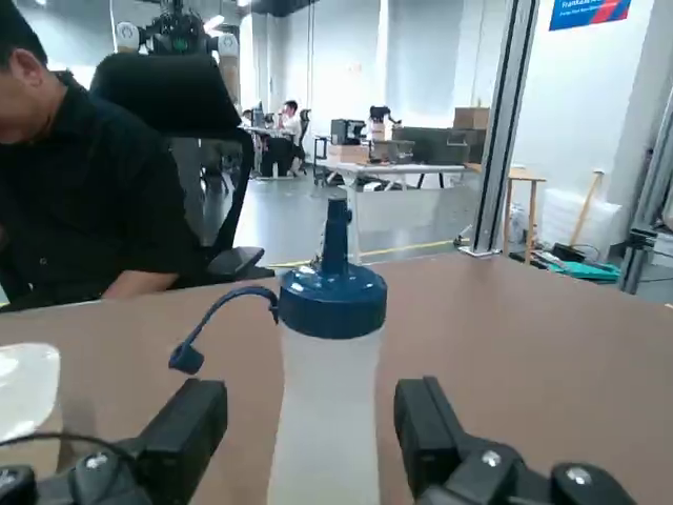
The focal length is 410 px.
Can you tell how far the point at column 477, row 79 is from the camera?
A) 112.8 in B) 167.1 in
B)

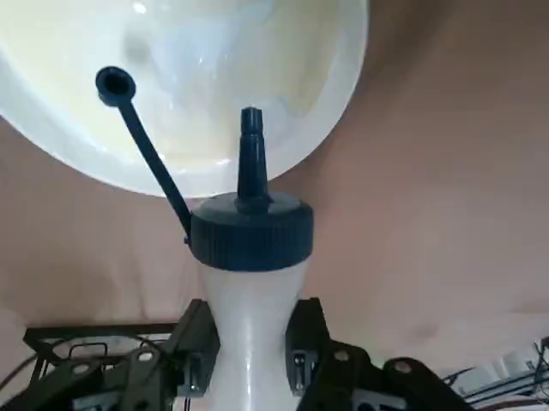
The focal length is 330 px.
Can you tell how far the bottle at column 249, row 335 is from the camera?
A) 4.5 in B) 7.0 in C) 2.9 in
A)

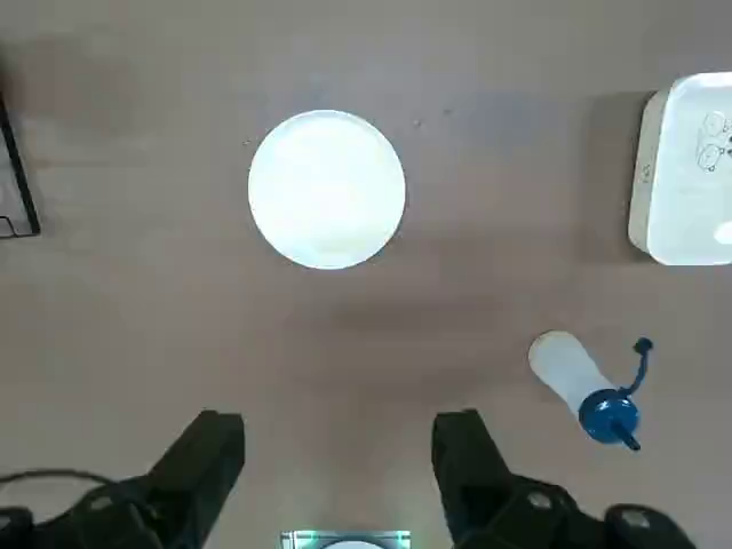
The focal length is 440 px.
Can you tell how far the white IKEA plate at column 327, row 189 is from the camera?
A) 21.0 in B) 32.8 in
A)

